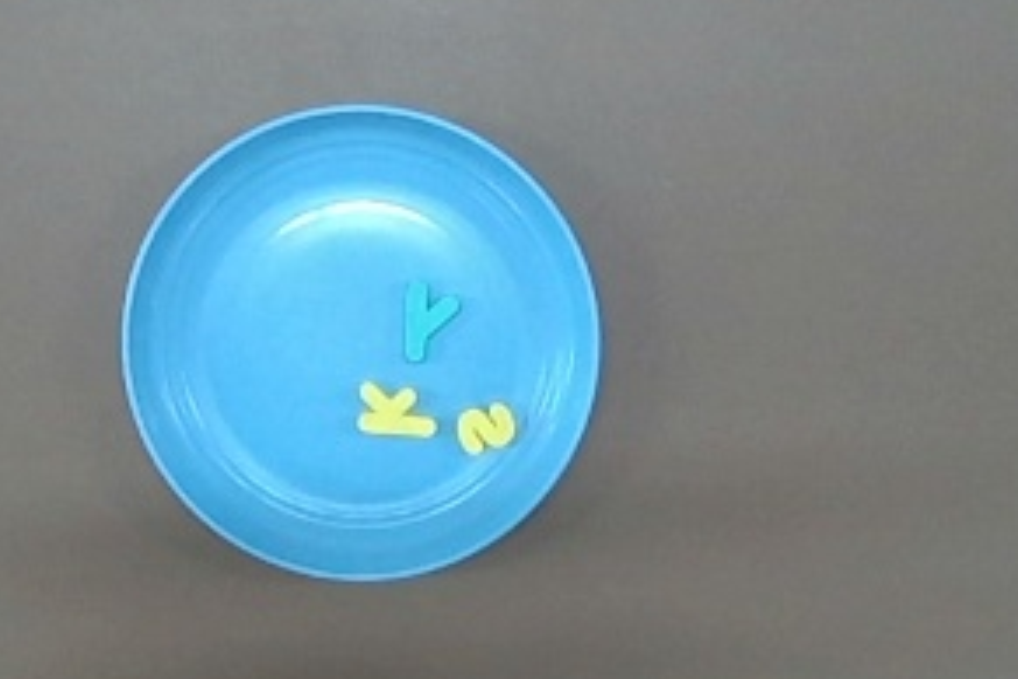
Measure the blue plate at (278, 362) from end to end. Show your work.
True size ~ 19.6 cm
Endpoints: (124, 343), (599, 343)
Apparent size = 599 - 124 = 475 px
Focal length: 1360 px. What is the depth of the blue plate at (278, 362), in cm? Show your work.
Distance from the camera = focal length * true size / apparent size = 1360 * 19.6 / 475 = 56.1 cm
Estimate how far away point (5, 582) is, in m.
0.603
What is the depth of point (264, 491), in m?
0.584
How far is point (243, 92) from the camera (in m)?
0.569
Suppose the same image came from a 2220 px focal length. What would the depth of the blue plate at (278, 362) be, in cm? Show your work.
Distance from the camera = focal length * true size / apparent size = 2220 * 19.6 / 475 = 91.6 cm
